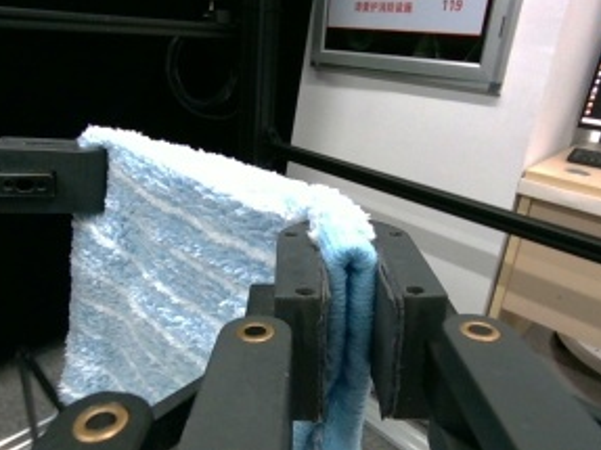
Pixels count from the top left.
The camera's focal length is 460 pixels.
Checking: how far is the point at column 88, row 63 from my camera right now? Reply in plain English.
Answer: It's roughly 111.6cm from the lens.
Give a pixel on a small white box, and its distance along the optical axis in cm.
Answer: This image doesn't seem to have a small white box in it.
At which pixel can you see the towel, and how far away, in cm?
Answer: column 170, row 262, 16.4cm
